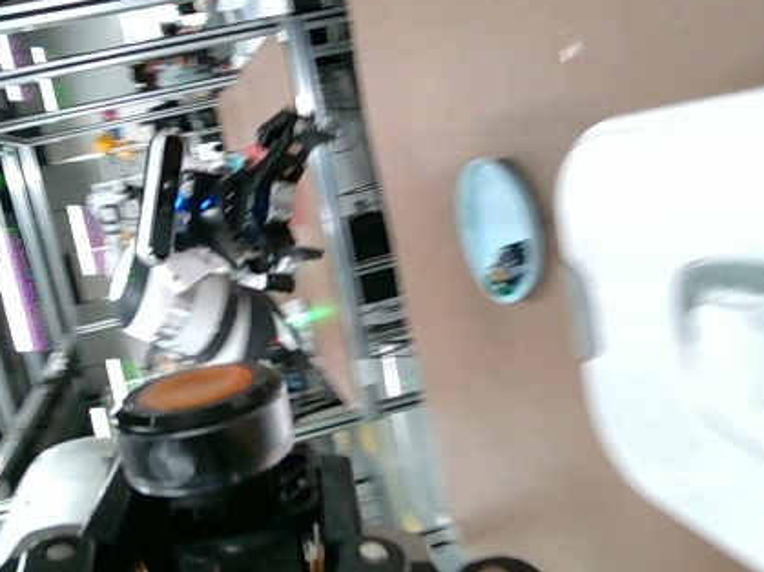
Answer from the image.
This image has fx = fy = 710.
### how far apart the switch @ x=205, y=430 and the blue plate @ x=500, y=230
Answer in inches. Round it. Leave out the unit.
32

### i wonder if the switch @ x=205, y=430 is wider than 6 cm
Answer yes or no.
No

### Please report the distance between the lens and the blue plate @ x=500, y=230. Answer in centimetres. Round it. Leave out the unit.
88

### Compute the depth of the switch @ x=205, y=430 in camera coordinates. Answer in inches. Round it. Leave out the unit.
5

